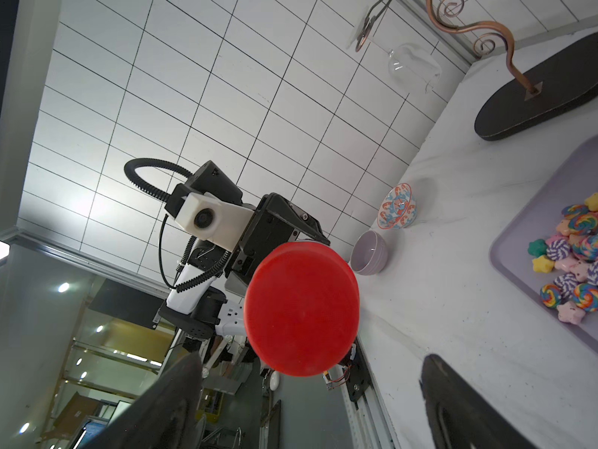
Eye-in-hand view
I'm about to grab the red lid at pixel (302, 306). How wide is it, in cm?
6.0 centimetres

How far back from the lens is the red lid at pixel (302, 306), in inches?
5.1 inches

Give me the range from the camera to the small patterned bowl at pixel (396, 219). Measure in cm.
65.6 centimetres

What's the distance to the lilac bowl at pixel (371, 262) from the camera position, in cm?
61.6 centimetres

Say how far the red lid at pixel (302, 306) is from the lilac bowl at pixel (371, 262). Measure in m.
0.513 metres

